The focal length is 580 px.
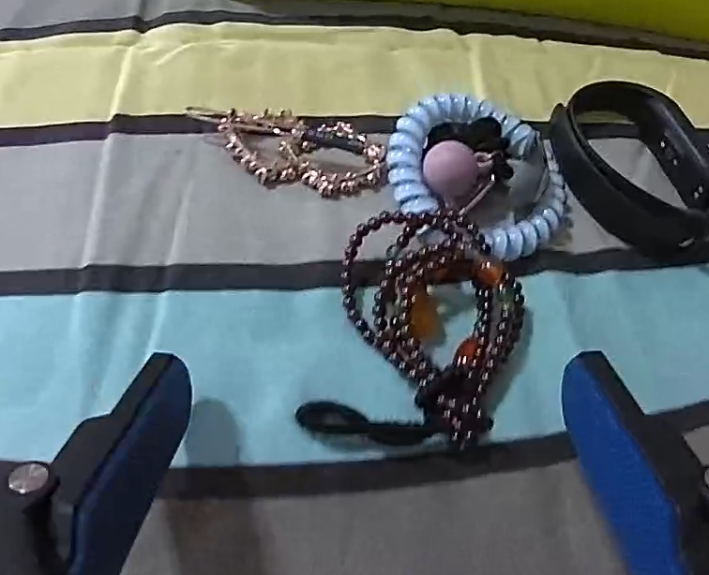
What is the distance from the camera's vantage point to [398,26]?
0.641ft

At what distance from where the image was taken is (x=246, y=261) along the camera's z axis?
0.483 ft

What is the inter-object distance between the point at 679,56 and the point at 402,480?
0.215 meters

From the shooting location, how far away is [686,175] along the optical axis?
0.168 metres

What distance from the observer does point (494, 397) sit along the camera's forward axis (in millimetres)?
137

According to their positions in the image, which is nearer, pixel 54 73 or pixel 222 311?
pixel 222 311

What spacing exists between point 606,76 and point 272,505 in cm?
19.1

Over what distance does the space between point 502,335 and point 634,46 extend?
159 mm

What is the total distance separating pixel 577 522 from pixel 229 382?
9.0 cm

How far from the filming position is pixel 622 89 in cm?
17.8

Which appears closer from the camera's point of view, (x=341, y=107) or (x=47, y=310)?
(x=47, y=310)

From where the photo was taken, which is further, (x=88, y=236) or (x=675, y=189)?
(x=675, y=189)

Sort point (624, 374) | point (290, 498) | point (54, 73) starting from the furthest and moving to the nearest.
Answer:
point (54, 73) > point (624, 374) > point (290, 498)

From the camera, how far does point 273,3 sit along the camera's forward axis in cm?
19.5

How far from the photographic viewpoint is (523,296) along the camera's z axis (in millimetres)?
148

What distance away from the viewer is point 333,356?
0.139 m

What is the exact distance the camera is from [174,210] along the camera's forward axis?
151mm

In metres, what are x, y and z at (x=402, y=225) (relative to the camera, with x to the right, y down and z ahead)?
(0.013, -0.017, 0.158)

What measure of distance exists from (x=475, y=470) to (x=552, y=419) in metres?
0.024

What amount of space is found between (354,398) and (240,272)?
0.043 metres

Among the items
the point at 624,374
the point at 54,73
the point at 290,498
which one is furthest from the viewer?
the point at 54,73

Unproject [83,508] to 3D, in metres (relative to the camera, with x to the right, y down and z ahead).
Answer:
(-0.040, 0.034, 0.074)

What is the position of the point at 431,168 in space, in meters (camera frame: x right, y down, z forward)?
(0.021, -0.032, 0.151)
